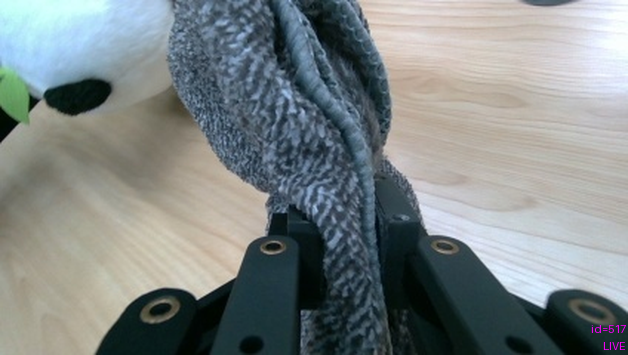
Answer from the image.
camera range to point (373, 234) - 7.8 cm
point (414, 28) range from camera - 24.7 cm
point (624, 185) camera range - 14.9 cm
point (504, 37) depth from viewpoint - 21.2 cm
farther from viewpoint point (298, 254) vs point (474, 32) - Point (474, 32)
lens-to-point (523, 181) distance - 16.6 cm
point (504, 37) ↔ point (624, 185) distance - 11.7 cm
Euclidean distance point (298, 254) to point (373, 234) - 2.0 cm
